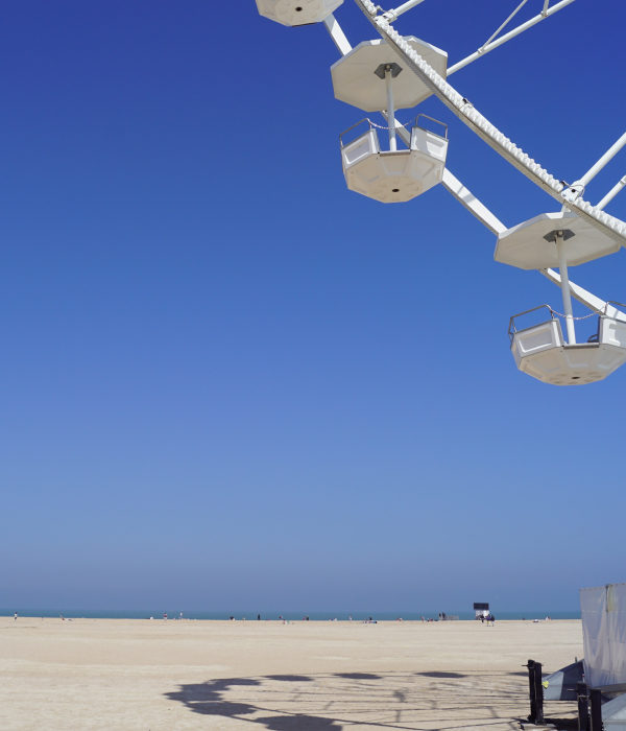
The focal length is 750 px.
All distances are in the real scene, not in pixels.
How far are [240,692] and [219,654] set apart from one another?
14.3 meters

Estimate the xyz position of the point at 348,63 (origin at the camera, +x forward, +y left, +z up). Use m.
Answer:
(14.05, -0.67, 5.66)

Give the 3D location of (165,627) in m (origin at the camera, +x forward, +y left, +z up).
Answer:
(65.56, 12.90, -22.84)

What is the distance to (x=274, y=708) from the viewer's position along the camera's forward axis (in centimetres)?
1662

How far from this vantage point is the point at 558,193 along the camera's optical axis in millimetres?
9633

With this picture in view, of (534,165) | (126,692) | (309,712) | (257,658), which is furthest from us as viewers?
(257,658)

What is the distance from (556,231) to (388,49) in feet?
14.8

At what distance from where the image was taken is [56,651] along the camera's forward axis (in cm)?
3291

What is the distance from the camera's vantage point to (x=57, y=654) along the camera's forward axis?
31.1m

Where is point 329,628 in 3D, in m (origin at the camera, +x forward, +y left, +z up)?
(69.44, -1.50, -24.29)

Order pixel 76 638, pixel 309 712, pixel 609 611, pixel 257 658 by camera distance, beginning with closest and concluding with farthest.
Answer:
pixel 609 611 < pixel 309 712 < pixel 257 658 < pixel 76 638

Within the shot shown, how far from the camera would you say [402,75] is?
14141 millimetres

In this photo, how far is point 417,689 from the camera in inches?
755

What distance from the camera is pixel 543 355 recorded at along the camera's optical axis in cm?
1307

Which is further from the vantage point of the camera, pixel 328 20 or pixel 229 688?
pixel 229 688

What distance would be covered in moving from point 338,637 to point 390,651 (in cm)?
1505

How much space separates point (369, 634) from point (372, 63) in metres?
47.9

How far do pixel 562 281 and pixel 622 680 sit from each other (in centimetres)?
691

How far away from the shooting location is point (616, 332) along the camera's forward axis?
12.9 meters

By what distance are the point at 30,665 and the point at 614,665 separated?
66.3 ft

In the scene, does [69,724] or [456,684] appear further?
[456,684]

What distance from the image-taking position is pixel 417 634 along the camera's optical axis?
2133 inches

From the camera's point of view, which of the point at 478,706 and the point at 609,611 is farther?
the point at 478,706
